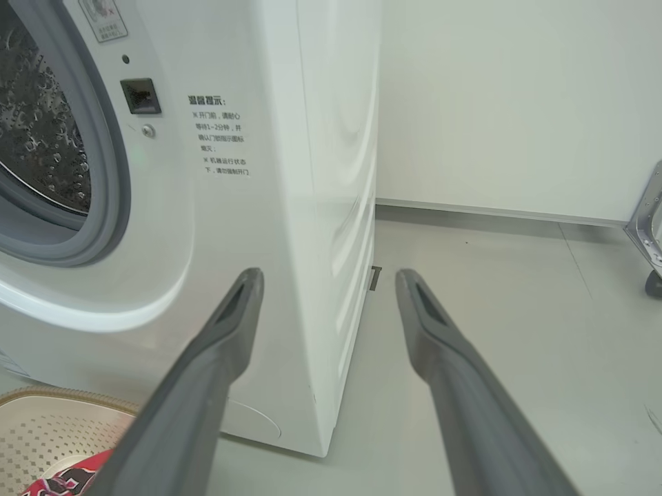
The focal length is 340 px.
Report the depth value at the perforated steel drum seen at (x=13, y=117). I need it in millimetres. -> about 444 mm
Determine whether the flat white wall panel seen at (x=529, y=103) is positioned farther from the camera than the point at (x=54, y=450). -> yep
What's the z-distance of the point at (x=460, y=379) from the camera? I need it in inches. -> about 2.9 in
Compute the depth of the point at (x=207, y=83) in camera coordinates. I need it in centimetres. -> about 18.4 cm
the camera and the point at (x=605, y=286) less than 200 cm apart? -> yep
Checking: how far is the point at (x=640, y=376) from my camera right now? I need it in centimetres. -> about 55.9 cm
